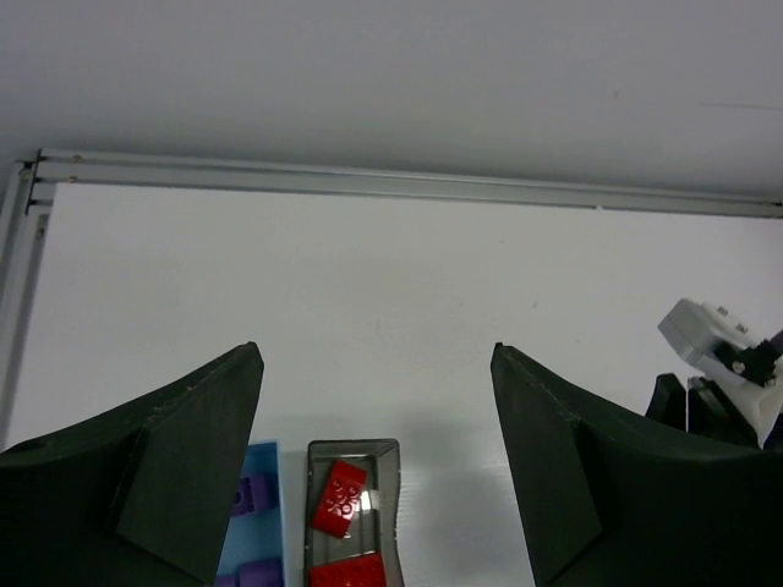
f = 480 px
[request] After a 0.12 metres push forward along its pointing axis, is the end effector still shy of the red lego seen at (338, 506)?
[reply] nope
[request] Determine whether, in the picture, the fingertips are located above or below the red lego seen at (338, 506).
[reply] above
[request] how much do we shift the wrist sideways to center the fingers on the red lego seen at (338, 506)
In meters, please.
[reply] left by 0.045 metres
